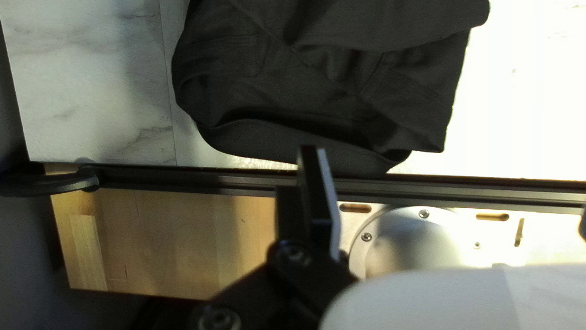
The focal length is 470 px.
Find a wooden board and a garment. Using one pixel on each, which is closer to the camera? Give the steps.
Wooden board: pixel (153, 243), depth ≈ 50.6 cm
Garment: pixel (339, 5), depth ≈ 33.2 cm
Compare the depths: 33.2 < 50.6
Answer: garment
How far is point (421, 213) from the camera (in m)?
0.415
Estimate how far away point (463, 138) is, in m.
0.397
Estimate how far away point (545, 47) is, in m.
0.361
